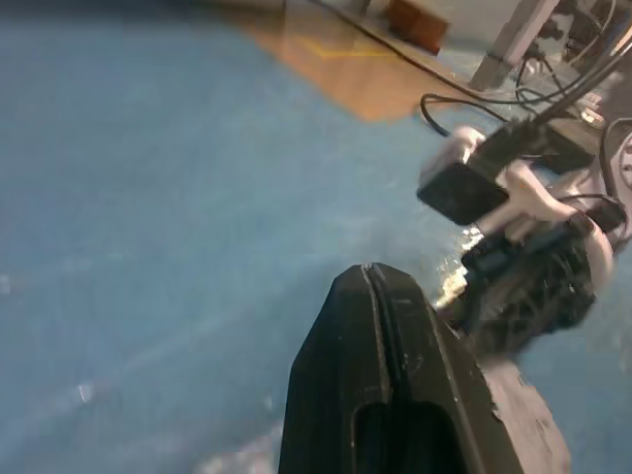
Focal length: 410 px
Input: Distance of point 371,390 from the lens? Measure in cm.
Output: about 6.0 cm
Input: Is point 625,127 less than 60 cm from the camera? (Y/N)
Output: Y
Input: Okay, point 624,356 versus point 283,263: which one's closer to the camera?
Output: point 283,263
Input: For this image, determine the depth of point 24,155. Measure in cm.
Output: about 24.6 cm
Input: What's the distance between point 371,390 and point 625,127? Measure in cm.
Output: about 26.9 cm
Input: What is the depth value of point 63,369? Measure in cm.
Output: about 16.2 cm
